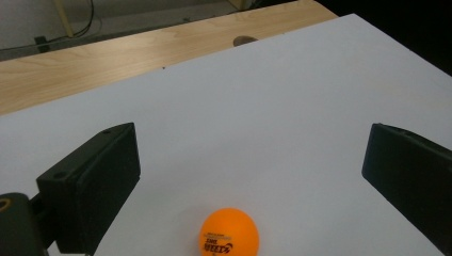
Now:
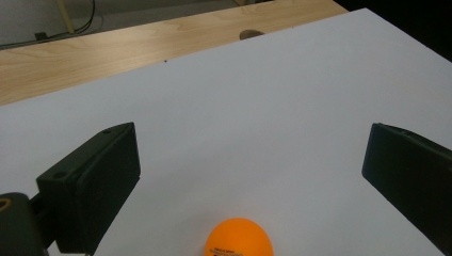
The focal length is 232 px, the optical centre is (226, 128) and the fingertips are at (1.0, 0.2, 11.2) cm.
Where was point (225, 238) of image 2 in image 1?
[217, 224]
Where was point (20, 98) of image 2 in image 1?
[31, 104]
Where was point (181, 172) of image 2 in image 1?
[178, 169]
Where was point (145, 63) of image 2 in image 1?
[145, 70]
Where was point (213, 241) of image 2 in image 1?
[206, 227]
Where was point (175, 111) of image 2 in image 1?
[173, 114]
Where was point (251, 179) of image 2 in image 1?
[243, 175]
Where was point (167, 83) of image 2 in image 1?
[166, 89]
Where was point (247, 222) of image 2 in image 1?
[237, 211]
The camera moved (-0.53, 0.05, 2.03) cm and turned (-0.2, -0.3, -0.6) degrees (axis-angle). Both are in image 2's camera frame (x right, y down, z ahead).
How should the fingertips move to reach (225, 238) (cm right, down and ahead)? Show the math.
Match in image 1: (217, 224)
Lens distortion: small
Without the rotation = (217, 224) rotated by (0.2, 0.3, 0.6) degrees = (217, 223)
Parallax in y = 223 − 238 = -15 px
Pixels from centre = 223 − 128 = 95 px
Depth = (focal length × move down − pixels from centre × move ahead) ÷ parallax = (232 × 0.05 − 95 × 2.03) ÷ (-15) = (11.6 − 192.85) ÷ (-15) = -181.25 ÷ (-15) = 12.1 cm
Right of the camera = (x − centre x) × depth ÷ focal length = (225 − 226) × 12.1 ÷ 232 = -0.1 cm
Down from the camera = (y − centre y) × depth ÷ focal length = (238 − 128) × 12.1 ÷ 232 = 5.7 cm
Offset = (right, down, depth) − fingertips = (-0.1, 5.7, 12.1) − (1.0, 0.2, 11.2) = (-1.1, 5.5, 0.9) cm
Between the fingers? no
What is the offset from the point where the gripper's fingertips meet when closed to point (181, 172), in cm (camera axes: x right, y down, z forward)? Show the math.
Match in image 1: (178, 169)
Lens distortion: small
Without the rotation = (178, 169) rotated by (0.2, 0.3, 0.6) degrees = (179, 168)
Parallax in y = 168 − 172 = -4 px, too small to triangulate
Estimated depth ≈ 18.0 cm
Right of the camera = (x − centre x) × depth ÷ focal length = (181 − 226) × 18.0 ÷ 232 = -3.5 cm
Down from the camera = (y − centre y) × depth ÷ focal length = (172 − 128) × 18.0 ÷ 232 = 3.4 cm
Offset = (right, down, depth) − fingertips = (-3.5, 3.4, 18.0) − (1.0, 0.2, 11.2) = (-4.5, 3.2, 6.8) cm
Between the fingers? no
